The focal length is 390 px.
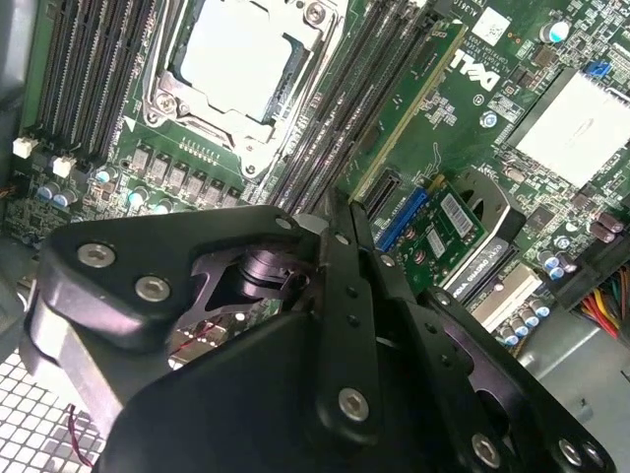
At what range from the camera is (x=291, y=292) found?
0.384ft

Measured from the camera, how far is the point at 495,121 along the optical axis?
0.629 feet

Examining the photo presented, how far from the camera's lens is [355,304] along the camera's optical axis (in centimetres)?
9.3

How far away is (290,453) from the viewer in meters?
0.06

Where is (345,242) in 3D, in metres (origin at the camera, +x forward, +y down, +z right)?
(0.134, 0.003, 0.011)

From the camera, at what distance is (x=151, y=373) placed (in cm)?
6.8

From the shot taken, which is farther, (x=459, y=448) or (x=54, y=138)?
(x=54, y=138)

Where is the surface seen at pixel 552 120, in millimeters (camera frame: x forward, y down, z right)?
(179, -52, 111)

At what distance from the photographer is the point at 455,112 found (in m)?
0.19

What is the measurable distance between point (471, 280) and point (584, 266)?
0.11 m

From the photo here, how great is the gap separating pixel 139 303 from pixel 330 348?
0.04 metres

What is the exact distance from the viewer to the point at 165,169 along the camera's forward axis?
208mm

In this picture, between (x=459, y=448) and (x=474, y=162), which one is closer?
(x=459, y=448)

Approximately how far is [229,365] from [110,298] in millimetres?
24

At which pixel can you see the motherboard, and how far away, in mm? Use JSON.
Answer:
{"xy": [492, 107], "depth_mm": 191}

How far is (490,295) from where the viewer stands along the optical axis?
9.48 inches

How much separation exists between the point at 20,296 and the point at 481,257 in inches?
9.38

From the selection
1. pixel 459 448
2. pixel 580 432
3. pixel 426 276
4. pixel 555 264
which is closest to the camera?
pixel 459 448
